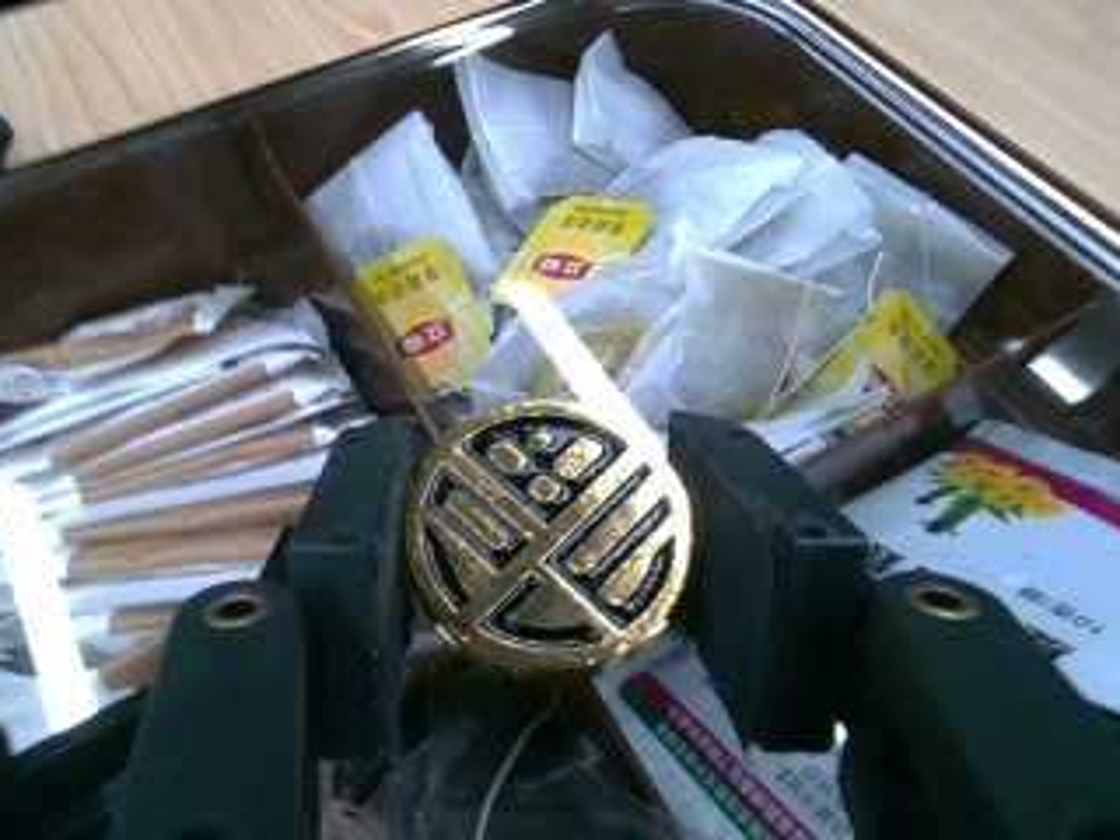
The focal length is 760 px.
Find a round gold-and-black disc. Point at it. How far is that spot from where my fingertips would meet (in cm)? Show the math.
Where the fingertips would meet: pixel (535, 464), depth ≈ 11.2 cm
Round gold-and-black disc: pixel (551, 516), depth ≈ 8.5 cm
Forward = object depth - fingertip depth = 8.5 - 11.2 = -2.7 cm
Right of the fingertips ≈ 0.0 cm
Down from the fingertips ≈ 0.4 cm
Total distance = √(forward² + right² + down²) = √((-2.7)² + 0.0² + 0.4²) = 2.7 cm
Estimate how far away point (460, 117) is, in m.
0.180
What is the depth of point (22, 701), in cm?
10.6
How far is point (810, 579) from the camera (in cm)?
6.9
